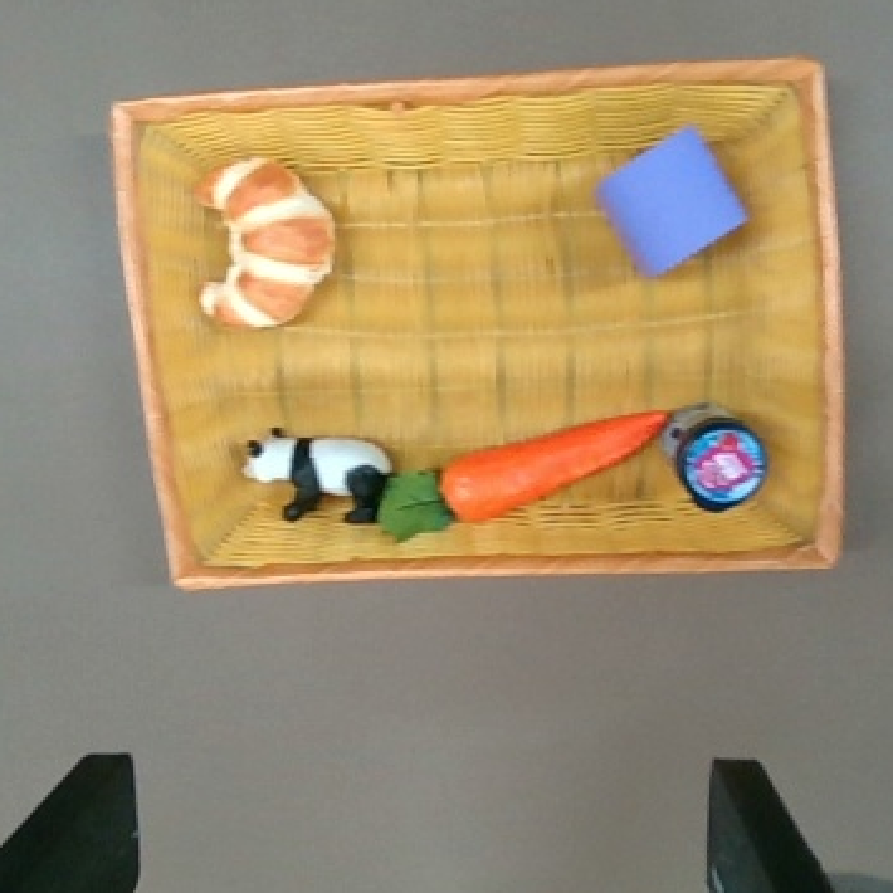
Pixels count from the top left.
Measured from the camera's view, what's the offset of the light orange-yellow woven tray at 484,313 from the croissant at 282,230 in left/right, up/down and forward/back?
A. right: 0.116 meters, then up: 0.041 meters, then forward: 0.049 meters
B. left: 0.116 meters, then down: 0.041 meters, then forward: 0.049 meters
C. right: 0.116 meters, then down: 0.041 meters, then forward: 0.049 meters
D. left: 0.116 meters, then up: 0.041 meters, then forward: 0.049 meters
C

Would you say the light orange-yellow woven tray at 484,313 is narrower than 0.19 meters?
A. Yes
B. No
B

